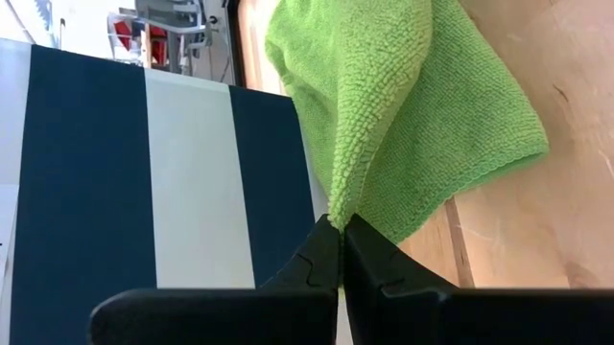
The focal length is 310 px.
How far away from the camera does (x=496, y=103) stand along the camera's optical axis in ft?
0.408

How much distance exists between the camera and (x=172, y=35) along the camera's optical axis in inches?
122.86

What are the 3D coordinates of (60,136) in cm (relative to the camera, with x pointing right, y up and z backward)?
(-15.8, 2.5, -19.5)

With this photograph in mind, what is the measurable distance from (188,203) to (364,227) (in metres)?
0.171

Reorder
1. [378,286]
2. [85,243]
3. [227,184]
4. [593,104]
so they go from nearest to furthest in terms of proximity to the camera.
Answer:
1. [378,286]
2. [593,104]
3. [85,243]
4. [227,184]

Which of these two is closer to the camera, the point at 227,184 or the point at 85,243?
the point at 85,243

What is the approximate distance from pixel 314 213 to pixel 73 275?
0.181m

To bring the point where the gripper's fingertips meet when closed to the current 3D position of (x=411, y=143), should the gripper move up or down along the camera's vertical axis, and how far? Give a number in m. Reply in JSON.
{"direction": "up", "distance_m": 0.034}

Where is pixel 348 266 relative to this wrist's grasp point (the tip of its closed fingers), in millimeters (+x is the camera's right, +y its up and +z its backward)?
(1, -6, 25)

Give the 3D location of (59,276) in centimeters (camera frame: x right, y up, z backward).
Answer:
(-14.1, -5.7, -17.3)

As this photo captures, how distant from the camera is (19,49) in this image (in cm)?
20.2

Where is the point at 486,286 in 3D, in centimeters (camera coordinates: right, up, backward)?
(9.2, -5.8, -16.1)

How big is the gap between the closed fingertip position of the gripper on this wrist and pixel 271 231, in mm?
158

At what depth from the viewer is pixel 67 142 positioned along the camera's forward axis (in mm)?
196

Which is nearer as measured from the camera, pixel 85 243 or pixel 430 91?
pixel 430 91

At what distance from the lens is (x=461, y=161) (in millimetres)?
129

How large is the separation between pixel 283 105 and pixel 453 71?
19.7 centimetres

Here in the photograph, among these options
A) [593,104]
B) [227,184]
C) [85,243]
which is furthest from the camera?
[227,184]

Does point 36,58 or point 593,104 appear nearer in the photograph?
point 593,104

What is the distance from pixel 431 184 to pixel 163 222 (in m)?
0.174

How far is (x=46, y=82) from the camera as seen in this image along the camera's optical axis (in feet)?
0.663

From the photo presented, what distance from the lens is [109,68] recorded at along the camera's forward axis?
0.228 metres

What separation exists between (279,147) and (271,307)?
0.259 m

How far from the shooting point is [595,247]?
121 millimetres

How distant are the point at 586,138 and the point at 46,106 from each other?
0.950ft

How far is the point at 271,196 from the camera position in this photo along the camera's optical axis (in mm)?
268

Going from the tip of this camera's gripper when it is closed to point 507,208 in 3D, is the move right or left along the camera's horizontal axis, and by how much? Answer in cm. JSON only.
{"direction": "right", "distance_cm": 8.6}
